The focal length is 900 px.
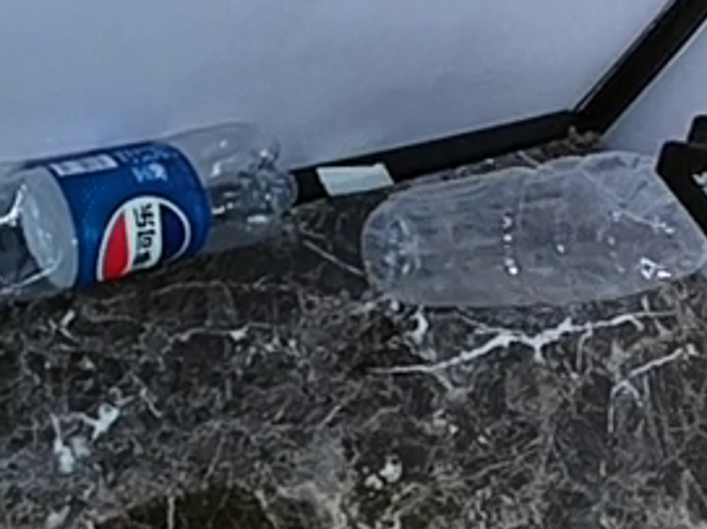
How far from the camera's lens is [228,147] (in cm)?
47.2

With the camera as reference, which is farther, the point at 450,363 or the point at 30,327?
the point at 450,363

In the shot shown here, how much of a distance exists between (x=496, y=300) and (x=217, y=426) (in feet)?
0.486

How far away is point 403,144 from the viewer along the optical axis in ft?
2.235

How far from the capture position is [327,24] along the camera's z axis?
1.547 ft

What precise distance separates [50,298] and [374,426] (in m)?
0.187

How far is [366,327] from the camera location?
20.72 inches

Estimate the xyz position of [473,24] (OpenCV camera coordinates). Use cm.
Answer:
(8.3, -15.6, 58.2)

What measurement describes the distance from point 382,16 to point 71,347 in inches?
9.99

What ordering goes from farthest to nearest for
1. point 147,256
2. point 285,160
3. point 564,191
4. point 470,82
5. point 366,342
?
point 470,82 > point 285,160 > point 366,342 > point 147,256 > point 564,191

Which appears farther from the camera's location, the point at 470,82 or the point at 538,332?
the point at 470,82

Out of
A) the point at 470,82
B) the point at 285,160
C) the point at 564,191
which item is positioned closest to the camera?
the point at 564,191

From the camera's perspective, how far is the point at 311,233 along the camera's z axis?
549mm

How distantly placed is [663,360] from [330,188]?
29.8 cm

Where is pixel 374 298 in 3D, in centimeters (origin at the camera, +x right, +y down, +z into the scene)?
(1.3, 2.0, 54.4)

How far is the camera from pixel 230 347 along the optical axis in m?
0.464

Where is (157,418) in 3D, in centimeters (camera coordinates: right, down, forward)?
(-9.1, 7.4, 41.8)

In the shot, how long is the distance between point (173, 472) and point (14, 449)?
2.98 inches

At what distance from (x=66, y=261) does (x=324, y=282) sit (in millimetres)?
182

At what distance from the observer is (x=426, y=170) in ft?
2.221

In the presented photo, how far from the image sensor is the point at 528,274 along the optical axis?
0.418 meters

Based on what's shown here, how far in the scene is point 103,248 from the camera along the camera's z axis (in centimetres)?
40.2

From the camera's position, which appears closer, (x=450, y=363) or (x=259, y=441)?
(x=259, y=441)
